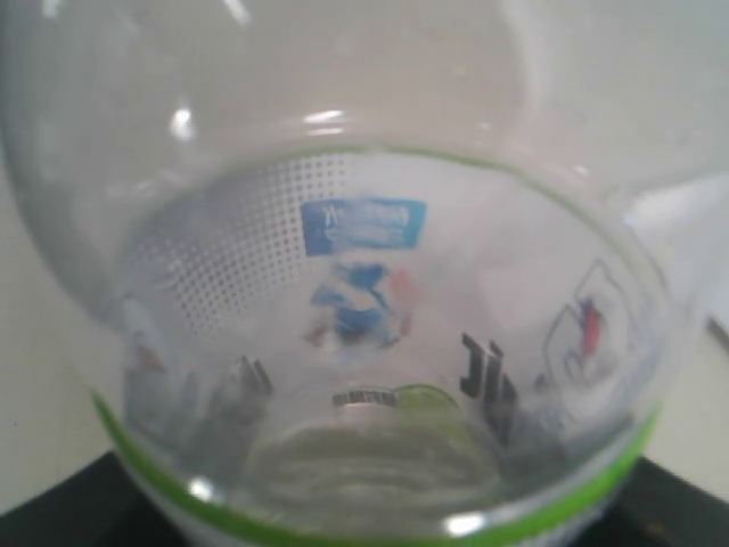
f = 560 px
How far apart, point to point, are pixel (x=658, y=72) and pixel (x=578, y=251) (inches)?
7.8 inches
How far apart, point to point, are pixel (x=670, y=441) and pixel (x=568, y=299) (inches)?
3.0 inches
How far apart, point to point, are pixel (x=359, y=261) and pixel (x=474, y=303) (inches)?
2.4 inches
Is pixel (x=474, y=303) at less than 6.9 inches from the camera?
no
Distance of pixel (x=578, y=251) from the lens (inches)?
11.8 inches
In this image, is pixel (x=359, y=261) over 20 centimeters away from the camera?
yes
